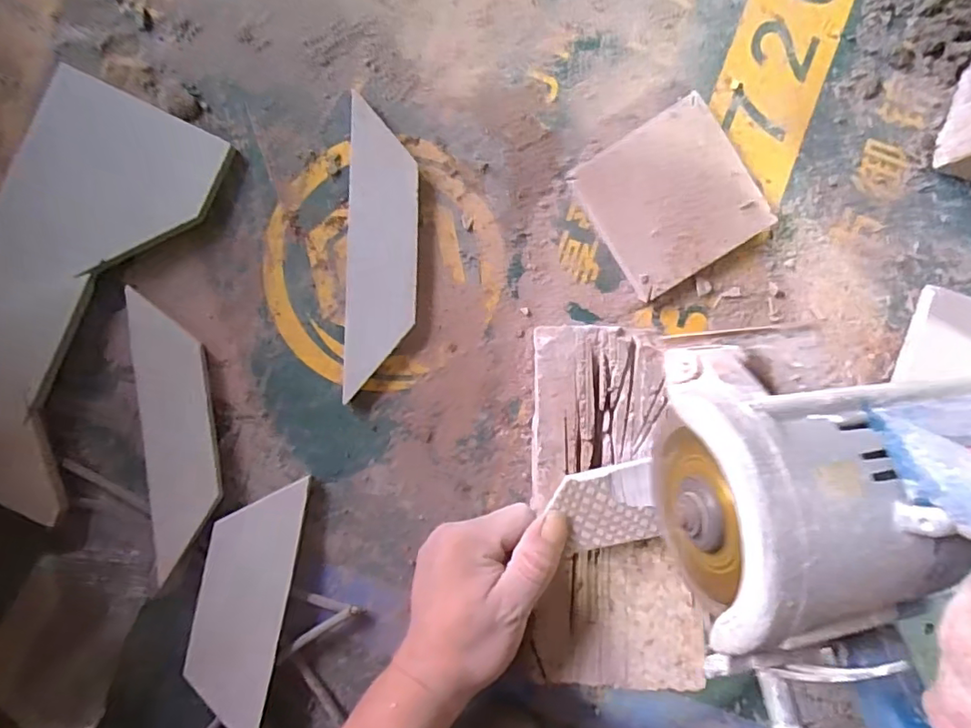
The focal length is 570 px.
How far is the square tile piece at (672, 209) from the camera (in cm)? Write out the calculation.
Edges: (601, 241), (739, 157)
Physical span: about 10.5 cm
Apparent span = sqrt((739 - 601)^2 + (241 - 157)^2) = 162 px
Distance from the camera = focal length * physical span / apparent span = 570 * 10.5 / 162 = 36.9 cm
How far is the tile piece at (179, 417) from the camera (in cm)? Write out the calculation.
Edges: (127, 285), (161, 586)
Physical span: about 20.1 cm
Apparent span = sqrt((161 - 127)^2 + (586 - 285)^2) = 303 px
Distance from the camera = focal length * physical span / apparent span = 570 * 20.1 / 303 = 37.8 cm
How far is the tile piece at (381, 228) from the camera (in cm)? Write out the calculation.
Edges: (355, 90), (345, 404)
Physical span: about 20.8 cm
Apparent span = sqrt((355 - 345)^2 + (404 - 90)^2) = 314 px
Distance from the camera = focal length * physical span / apparent span = 570 * 20.8 / 314 = 37.8 cm
